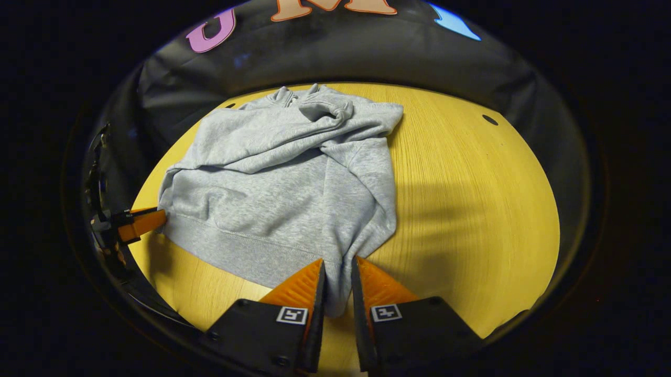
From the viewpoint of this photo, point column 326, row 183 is 181 millimetres away.
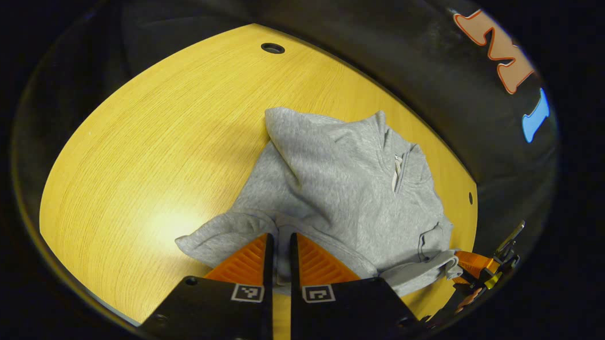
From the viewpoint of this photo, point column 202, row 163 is 180 millimetres away.
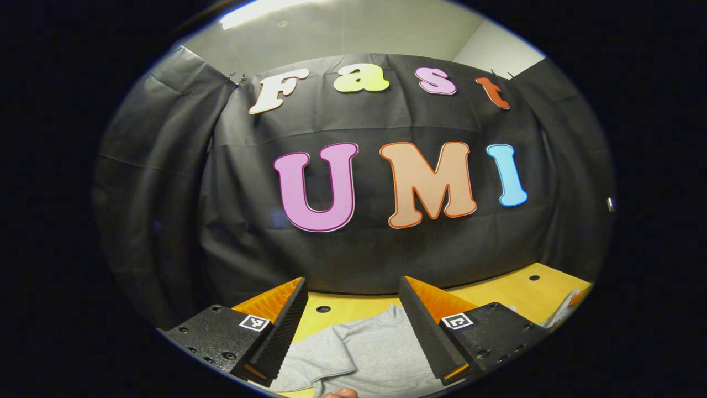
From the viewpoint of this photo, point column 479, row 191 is 518 millimetres away.
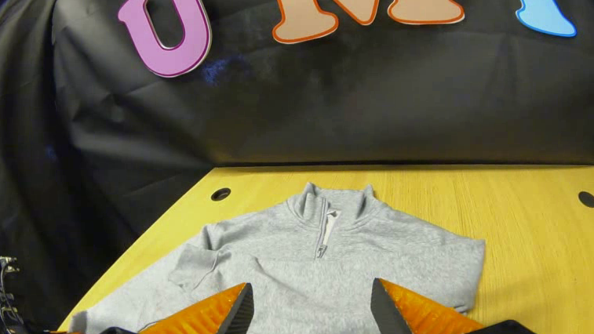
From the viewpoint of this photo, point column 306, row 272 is 334 millimetres away.
